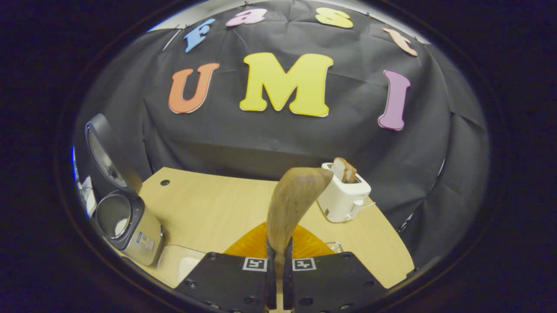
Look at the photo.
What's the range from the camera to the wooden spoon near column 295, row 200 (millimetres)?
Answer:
85 mm.
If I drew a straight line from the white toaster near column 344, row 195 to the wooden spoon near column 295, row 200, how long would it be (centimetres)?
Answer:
35.0 cm.
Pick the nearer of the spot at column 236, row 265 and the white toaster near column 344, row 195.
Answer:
The spot at column 236, row 265.
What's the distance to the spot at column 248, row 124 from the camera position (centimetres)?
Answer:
55.7 cm.
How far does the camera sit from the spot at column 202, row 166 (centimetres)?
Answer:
69.5 cm.
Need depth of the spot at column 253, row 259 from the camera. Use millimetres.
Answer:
70 mm.
